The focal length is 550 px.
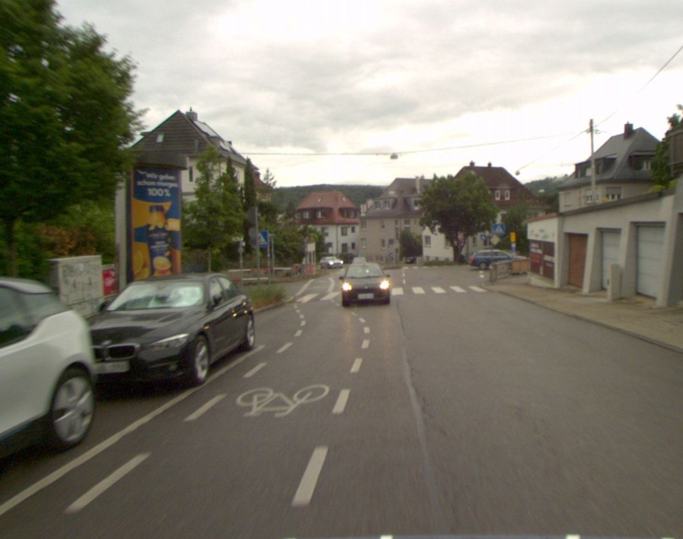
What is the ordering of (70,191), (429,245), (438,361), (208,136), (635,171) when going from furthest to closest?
(429,245) > (635,171) > (208,136) > (438,361) > (70,191)

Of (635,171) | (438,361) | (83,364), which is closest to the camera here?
(83,364)

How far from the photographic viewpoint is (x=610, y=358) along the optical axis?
8572mm

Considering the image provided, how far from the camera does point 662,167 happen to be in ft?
155

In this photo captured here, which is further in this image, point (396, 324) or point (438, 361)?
point (396, 324)

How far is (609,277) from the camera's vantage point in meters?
16.7

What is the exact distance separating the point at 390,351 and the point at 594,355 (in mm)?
3416

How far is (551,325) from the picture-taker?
1282cm

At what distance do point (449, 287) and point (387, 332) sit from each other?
17.0m

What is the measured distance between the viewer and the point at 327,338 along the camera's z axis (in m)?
11.8

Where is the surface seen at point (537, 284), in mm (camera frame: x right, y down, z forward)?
(10264, 790, 27626)

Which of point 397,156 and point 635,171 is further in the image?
point 635,171

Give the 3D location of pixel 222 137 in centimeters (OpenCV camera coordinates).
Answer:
(-1061, -1232, 5240)

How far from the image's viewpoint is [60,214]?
8065 mm

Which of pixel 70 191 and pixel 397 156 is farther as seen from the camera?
pixel 397 156

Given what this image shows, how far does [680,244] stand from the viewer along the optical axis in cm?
1328

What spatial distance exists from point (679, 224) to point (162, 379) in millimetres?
12784

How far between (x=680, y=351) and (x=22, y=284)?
13891mm

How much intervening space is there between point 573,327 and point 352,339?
513cm

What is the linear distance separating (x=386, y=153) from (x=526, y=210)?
123 feet

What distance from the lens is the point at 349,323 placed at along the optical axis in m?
14.3

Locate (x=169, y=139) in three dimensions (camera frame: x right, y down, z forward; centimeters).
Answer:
(-1325, -1033, 4497)

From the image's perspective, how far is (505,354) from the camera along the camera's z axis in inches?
359
